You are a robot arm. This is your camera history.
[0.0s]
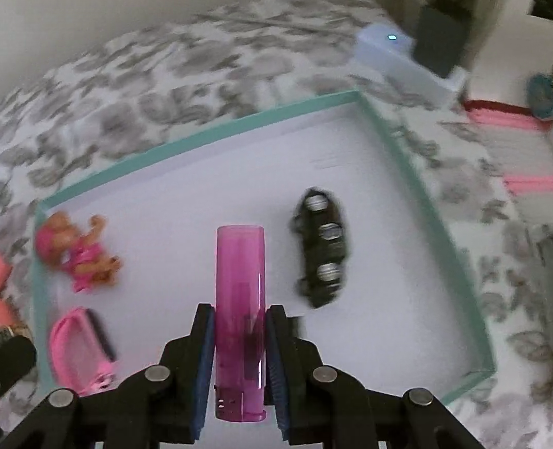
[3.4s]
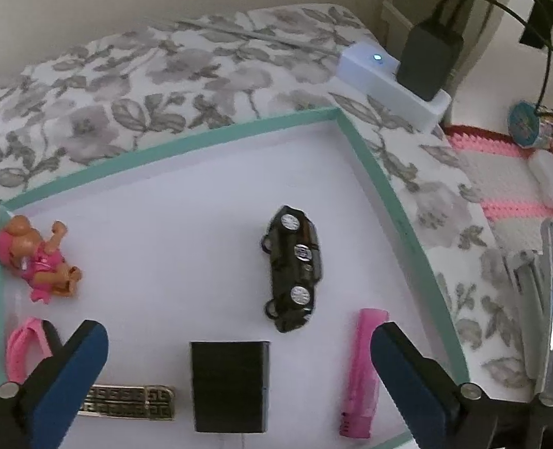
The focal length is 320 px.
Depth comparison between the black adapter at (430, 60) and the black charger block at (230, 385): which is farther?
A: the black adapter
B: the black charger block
A

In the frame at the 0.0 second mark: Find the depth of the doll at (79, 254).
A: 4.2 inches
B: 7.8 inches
B

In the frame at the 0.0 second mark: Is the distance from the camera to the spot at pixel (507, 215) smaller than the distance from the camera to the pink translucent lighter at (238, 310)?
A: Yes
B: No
B

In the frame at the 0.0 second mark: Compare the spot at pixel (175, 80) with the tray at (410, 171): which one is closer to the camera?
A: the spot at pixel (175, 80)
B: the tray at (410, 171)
B

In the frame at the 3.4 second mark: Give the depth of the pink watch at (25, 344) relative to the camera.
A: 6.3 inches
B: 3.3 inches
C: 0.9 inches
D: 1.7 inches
A

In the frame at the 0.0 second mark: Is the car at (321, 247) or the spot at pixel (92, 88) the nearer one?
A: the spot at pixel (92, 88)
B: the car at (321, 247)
B

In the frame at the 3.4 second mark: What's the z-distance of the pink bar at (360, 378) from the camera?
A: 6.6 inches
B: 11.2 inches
A

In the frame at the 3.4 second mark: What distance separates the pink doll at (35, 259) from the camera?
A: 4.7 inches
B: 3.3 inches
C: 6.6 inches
C

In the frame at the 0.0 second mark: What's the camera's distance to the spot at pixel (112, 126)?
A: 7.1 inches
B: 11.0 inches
B

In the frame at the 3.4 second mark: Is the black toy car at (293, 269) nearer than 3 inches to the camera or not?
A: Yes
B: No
B

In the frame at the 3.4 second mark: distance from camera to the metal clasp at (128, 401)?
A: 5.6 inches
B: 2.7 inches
A

